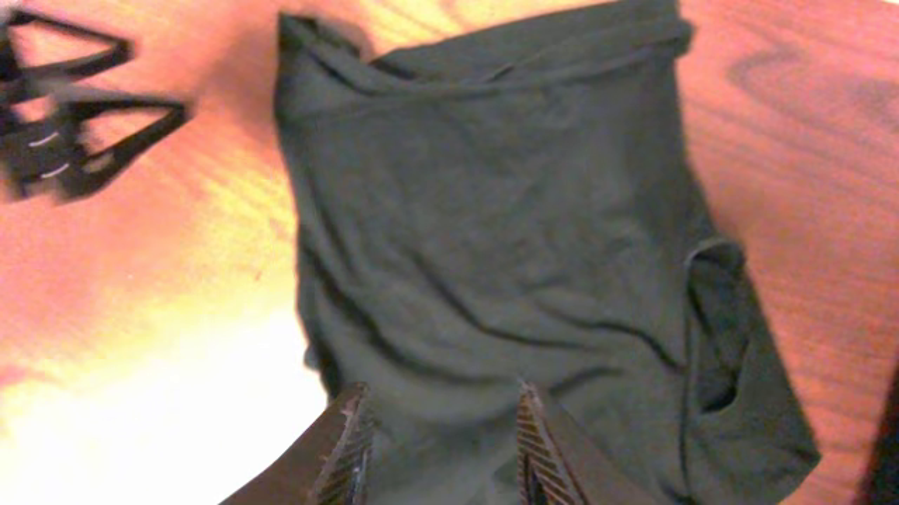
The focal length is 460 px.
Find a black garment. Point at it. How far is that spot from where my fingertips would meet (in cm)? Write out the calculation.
Where the fingertips would meet: at (444, 417), depth ≈ 9.5 cm
Black garment: at (516, 254), depth ≈ 34.3 cm
Forward = object depth - fingertip depth = 34.3 - 9.5 = 24.8 cm
Right of the fingertips ≈ 5.3 cm
Down from the fingertips ≈ -3.2 cm
Straight-line distance = sqrt(forward^2 + right^2 + down^2) = sqrt(24.8^2 + 5.3^2 + (-3.2)^2) = 25.6 cm
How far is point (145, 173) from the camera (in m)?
0.397
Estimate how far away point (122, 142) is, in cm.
26.8
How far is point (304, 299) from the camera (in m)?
0.359
